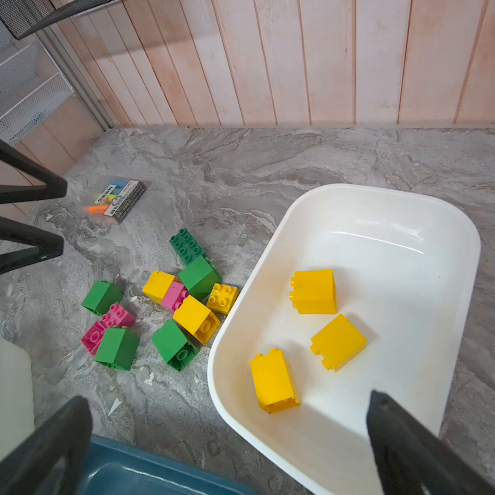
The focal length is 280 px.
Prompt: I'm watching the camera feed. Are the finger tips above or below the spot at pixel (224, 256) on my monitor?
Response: Below.

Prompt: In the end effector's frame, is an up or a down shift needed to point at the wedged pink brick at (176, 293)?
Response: Down.

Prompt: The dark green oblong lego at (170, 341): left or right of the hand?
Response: Left.

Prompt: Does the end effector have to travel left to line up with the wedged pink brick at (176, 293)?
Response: Yes.

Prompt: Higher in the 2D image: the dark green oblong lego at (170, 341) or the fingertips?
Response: The dark green oblong lego at (170, 341).

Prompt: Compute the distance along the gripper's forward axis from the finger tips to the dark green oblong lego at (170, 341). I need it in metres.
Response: About 0.176 metres.

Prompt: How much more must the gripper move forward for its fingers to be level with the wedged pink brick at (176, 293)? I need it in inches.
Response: About 9.0 inches.

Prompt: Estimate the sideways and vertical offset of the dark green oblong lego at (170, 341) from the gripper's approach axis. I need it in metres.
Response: 0.058 metres to the left; 0.140 metres down.

